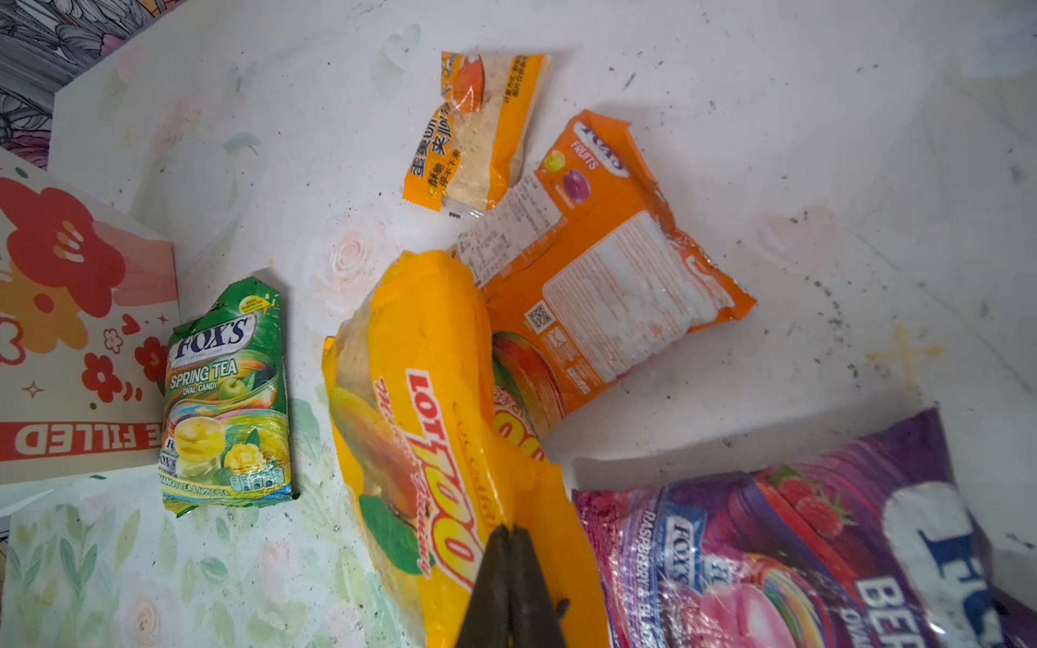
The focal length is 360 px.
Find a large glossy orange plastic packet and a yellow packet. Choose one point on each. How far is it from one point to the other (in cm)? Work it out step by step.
Large glossy orange plastic packet: at (596, 282), depth: about 17.4 cm
Yellow packet: at (466, 165), depth: about 22.9 cm
Difference in the image plane: about 10.4 cm
Depth difference = 22.9 - 17.4 = 5.5 cm
Straight-line distance = sqrt(difference in the image plane^2 + depth difference^2) = sqrt(10.4^2 + 5.5^2) = 11.8 cm
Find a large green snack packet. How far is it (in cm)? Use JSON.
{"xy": [224, 462], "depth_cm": 27.1}
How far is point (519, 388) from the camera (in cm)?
18.5
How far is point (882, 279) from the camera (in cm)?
16.5
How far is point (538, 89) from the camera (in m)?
0.22
